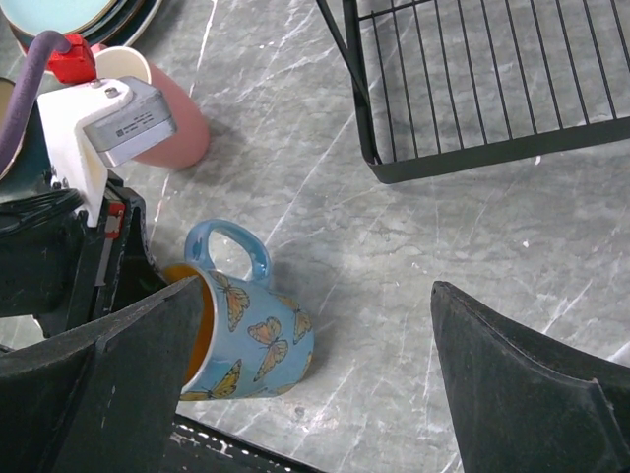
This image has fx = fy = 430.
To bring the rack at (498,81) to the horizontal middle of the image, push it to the left.
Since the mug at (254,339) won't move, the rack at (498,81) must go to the left in the image to meet it.
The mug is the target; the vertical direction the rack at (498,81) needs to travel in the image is down.
